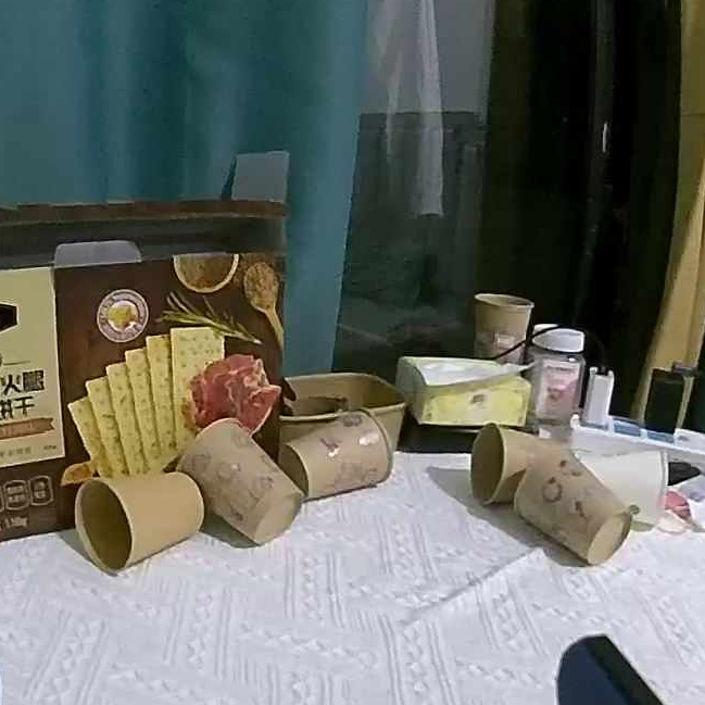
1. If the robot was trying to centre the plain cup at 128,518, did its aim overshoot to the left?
no
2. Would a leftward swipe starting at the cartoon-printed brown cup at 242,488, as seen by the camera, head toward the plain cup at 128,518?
yes
